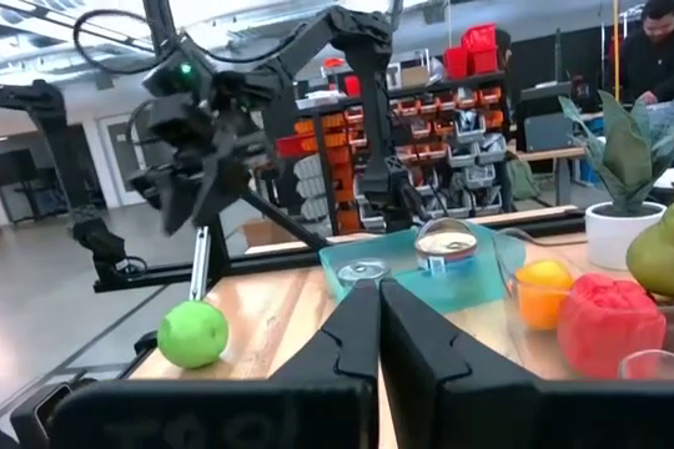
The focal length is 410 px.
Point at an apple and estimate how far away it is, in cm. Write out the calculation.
Pixel: (192, 329)
Edges: (173, 364), (212, 306)
Size in pixels = sqrt((212 - 173)**2 + (364 - 306)**2) = 70 px
Real size ~ 7.8 cm
Depth = focal length * real size / size in pixels = 410 * 7.8 / 70 = 45.7 cm
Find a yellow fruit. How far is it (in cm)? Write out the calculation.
Pixel: (546, 280)
Edges: (542, 261), (550, 329)
Size in pixels = sqrt((550 - 542)**2 + (329 - 261)**2) = 68 px
Real size ~ 7.0 cm
Depth = focal length * real size / size in pixels = 410 * 7.0 / 68 = 42.2 cm
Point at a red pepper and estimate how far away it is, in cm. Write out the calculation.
Pixel: (612, 324)
Edges: (562, 350), (647, 295)
Size in pixels = sqrt((647 - 562)**2 + (350 - 295)**2) = 101 px
Real size ~ 8.1 cm
Depth = focal length * real size / size in pixels = 410 * 8.1 / 101 = 32.9 cm
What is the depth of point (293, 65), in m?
0.56
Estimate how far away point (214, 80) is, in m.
0.48
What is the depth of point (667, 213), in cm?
35.4
